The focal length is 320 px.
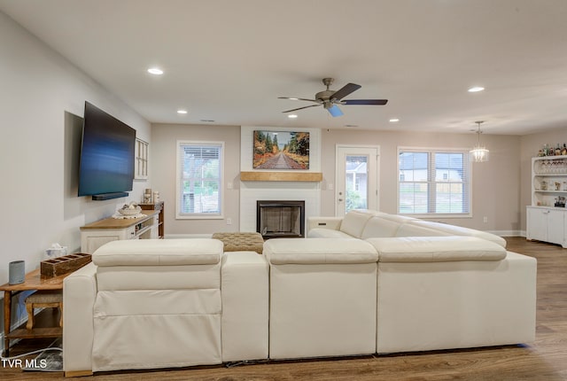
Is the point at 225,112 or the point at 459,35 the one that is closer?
the point at 459,35

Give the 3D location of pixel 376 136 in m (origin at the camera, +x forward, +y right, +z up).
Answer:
(6.88, 2.03, 1.18)

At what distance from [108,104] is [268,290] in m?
3.45

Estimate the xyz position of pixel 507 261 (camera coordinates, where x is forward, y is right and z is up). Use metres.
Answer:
(2.14, 1.51, -0.48)

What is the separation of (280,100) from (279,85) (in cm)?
67

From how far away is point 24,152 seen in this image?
7.95 feet

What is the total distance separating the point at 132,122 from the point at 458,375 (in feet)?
16.9

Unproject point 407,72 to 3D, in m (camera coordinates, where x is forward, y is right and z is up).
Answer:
(3.33, 1.29, 1.24)

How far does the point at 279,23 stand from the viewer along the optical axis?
2.34 meters

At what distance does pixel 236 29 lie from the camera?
8.02 ft

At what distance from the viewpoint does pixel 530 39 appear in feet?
8.29

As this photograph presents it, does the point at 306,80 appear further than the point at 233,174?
No

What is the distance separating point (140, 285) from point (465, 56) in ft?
10.6

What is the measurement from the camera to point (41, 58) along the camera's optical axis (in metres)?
2.63

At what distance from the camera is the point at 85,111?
3.06m

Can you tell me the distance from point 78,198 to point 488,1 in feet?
12.7

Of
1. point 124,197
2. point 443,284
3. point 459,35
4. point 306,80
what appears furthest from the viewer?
point 124,197

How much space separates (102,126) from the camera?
3.43 meters

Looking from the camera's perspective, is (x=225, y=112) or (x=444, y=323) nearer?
(x=444, y=323)

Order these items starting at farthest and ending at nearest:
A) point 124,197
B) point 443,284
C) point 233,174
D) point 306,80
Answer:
point 233,174 → point 124,197 → point 306,80 → point 443,284

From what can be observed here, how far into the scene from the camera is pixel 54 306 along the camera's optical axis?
7.02ft

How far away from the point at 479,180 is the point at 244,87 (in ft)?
19.9

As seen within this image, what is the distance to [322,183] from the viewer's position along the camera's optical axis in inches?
265
